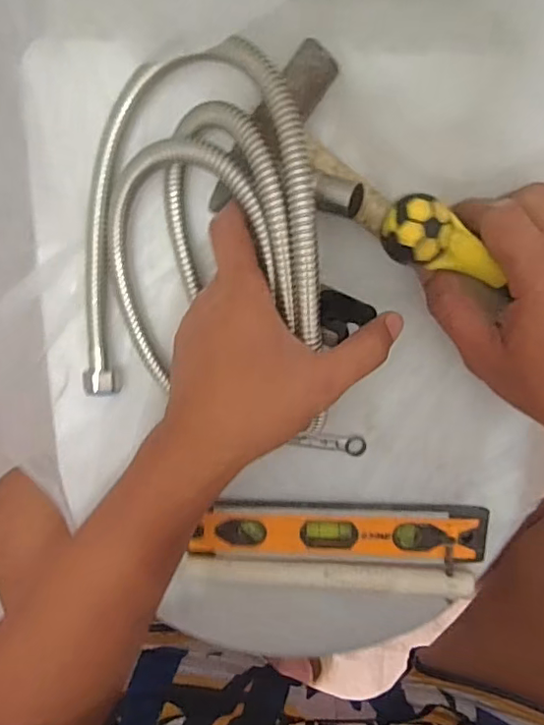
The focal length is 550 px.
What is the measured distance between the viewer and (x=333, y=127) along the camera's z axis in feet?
1.122

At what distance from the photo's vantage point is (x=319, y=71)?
1.045 ft

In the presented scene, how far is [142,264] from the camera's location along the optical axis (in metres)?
0.366

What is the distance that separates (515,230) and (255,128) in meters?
0.140

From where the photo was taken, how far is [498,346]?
11.57 inches

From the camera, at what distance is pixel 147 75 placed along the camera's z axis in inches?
12.84

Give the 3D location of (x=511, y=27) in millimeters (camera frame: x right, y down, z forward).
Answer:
(108, -148, 268)

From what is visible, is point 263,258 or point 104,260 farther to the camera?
point 104,260

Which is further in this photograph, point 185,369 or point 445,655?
point 445,655

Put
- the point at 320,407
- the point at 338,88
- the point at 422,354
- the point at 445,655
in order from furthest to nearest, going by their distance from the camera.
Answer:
the point at 445,655, the point at 422,354, the point at 338,88, the point at 320,407

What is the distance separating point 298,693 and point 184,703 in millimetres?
109

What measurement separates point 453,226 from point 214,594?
30.0cm

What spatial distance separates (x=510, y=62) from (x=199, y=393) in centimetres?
21.6

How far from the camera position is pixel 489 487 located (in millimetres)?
373

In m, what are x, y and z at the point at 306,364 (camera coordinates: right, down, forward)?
(0.018, 0.003, 0.288)

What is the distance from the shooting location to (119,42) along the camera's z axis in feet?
1.071

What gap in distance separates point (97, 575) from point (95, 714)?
3.75 inches

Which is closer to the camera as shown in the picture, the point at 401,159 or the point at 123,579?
the point at 123,579

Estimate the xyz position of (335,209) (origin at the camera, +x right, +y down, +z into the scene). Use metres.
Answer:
(0.034, -0.079, 0.304)

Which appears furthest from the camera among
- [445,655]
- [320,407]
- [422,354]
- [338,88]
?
[445,655]

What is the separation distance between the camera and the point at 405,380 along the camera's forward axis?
1.210ft

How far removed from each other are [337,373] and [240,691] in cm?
35.5

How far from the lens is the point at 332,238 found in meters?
0.348
